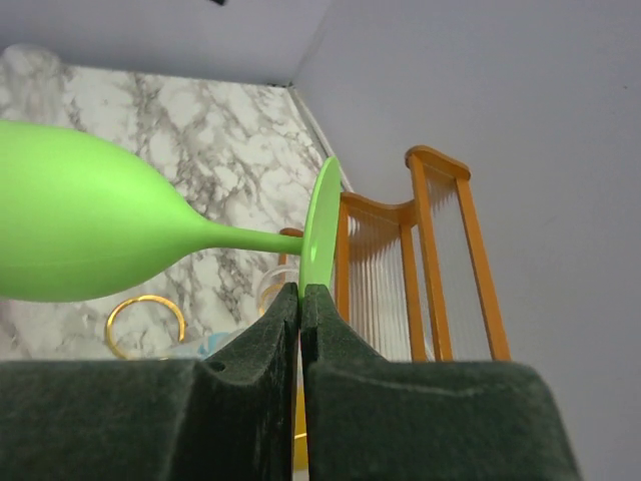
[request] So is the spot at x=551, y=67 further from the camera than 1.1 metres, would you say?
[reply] No
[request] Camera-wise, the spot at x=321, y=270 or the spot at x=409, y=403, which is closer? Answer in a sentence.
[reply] Comparing the spot at x=321, y=270 and the spot at x=409, y=403, the smaller distance from the camera belongs to the spot at x=409, y=403.
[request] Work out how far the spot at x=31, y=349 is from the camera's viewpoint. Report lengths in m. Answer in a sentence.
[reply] The depth of the spot at x=31, y=349 is 0.474 metres.
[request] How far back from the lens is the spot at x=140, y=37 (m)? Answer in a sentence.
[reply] The estimated depth of the spot at x=140, y=37 from the camera is 0.769 metres.
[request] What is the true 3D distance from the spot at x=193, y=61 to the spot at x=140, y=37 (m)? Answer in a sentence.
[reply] The estimated distance from the spot at x=140, y=37 to the spot at x=193, y=61 is 0.121 metres.
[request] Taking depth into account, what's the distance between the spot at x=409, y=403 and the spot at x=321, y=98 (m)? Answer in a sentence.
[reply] In the real scene, the spot at x=409, y=403 and the spot at x=321, y=98 are separated by 0.999 metres, point to point.
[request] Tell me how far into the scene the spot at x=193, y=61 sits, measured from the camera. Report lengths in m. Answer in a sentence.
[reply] Relative to the camera, the spot at x=193, y=61 sits at a depth of 0.865 metres.
